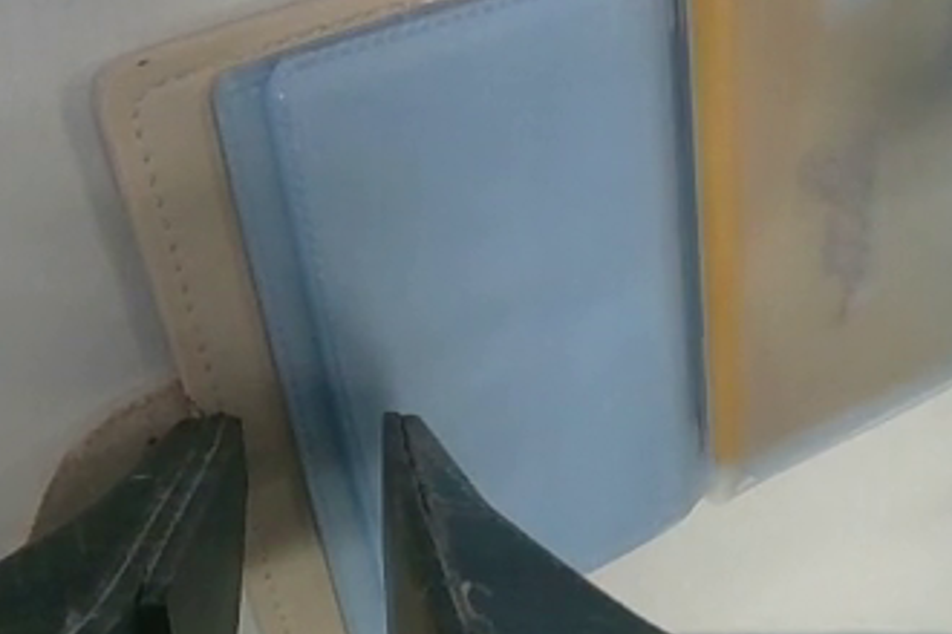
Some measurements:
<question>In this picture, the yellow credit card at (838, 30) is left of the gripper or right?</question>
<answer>right</answer>
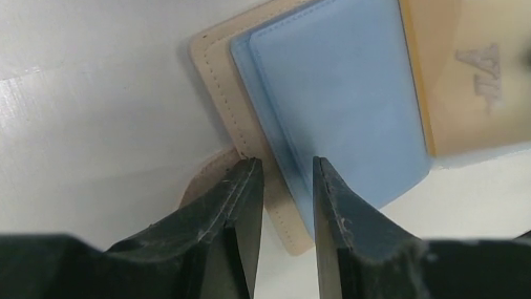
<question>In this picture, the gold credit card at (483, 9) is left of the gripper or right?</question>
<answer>right</answer>
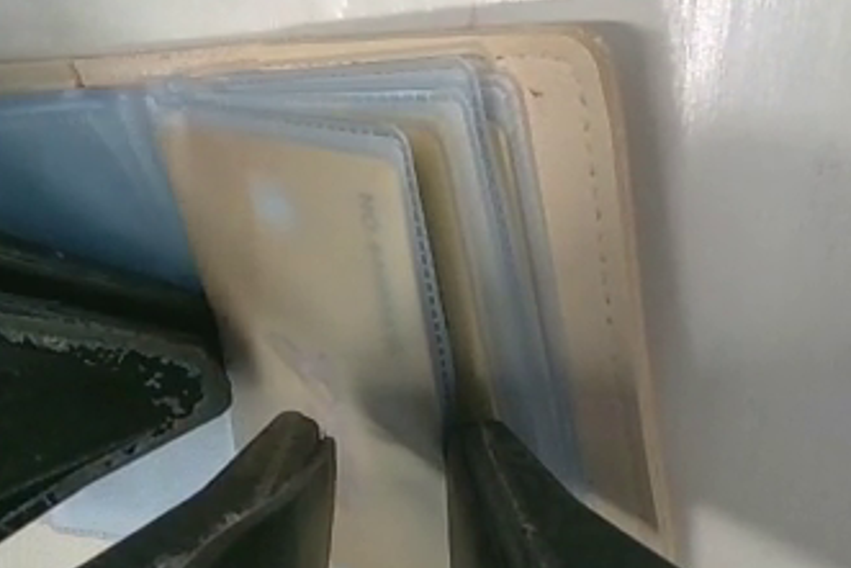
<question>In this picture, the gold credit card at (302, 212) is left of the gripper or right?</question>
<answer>left</answer>
